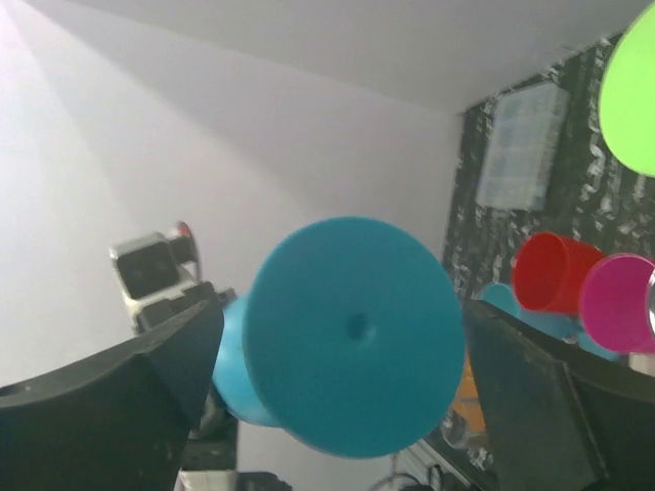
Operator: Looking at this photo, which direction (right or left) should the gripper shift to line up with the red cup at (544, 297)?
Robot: right
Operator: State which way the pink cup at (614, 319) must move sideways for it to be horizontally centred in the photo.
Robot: left
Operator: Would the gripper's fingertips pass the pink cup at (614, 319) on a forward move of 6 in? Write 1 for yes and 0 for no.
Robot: 1
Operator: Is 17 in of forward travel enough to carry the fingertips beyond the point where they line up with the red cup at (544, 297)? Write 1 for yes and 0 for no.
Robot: 1
